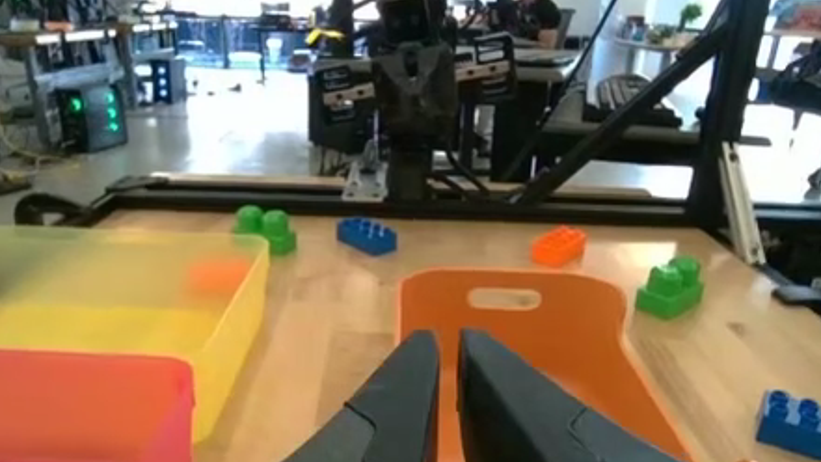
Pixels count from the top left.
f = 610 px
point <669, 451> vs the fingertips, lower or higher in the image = lower
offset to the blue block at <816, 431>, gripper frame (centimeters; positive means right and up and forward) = [24, -16, 20]
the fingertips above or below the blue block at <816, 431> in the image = above
